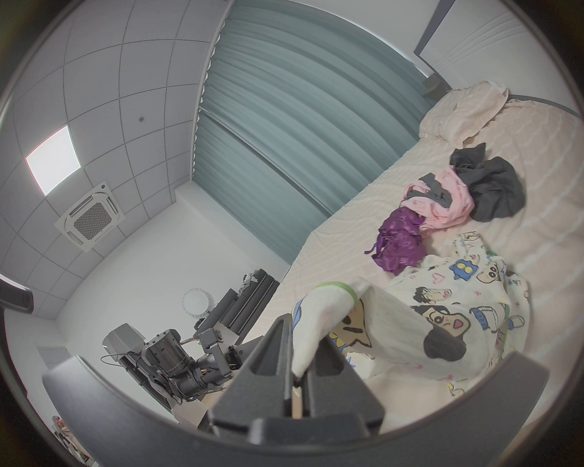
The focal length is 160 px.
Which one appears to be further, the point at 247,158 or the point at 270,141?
the point at 247,158

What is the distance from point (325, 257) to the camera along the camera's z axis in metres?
0.999

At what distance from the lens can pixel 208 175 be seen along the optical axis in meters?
2.655

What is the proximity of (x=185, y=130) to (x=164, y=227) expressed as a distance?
6.233 feet

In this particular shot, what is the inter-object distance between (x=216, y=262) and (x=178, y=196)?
160.3cm

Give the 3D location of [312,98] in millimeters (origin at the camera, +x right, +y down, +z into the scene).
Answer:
(208, -1299, 1225)

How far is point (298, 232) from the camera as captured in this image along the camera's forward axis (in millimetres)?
2448

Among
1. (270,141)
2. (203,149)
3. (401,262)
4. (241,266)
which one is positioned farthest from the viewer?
(241,266)

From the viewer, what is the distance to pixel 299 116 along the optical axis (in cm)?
139.9

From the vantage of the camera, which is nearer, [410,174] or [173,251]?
[410,174]

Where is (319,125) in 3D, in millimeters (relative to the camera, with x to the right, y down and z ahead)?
(280, -1086, 1374)

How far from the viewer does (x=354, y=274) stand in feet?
1.941

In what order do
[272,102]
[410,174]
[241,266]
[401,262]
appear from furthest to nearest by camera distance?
[241,266] → [272,102] → [410,174] → [401,262]

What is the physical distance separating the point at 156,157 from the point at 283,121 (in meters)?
2.023

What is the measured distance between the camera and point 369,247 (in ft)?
2.073

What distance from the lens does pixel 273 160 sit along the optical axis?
1.871 meters

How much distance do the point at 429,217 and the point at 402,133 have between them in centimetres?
126.3

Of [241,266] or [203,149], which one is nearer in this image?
[203,149]

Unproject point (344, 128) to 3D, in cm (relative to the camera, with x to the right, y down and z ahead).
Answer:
(50.5, -100.6, 128.7)

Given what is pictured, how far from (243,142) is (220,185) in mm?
1067

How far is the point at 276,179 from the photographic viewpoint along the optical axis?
2.026 m

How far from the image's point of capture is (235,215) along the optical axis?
3.001 meters

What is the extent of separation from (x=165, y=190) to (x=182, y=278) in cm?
171.5
